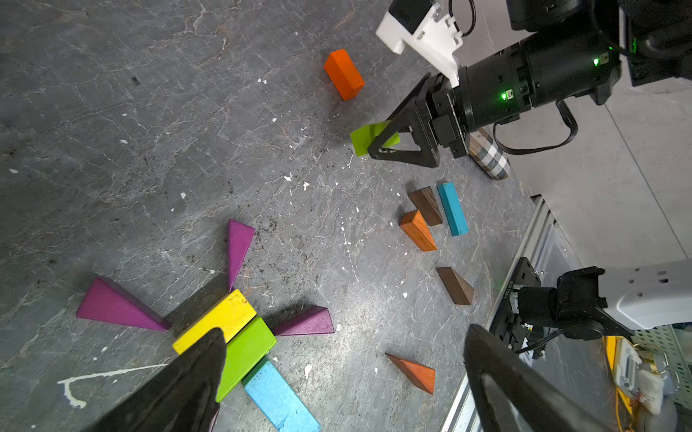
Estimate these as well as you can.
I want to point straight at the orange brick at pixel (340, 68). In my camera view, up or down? Up.
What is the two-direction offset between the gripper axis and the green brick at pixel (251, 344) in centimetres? Left 8.3 centimeters, down 11.1 centimeters.
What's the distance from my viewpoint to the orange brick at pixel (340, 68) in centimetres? 35.1 centimeters.
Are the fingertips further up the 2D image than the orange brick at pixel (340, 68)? No.
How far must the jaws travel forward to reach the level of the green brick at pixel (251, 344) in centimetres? 7.7 centimeters.
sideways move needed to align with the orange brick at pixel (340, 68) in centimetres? Left 0.6 centimeters.
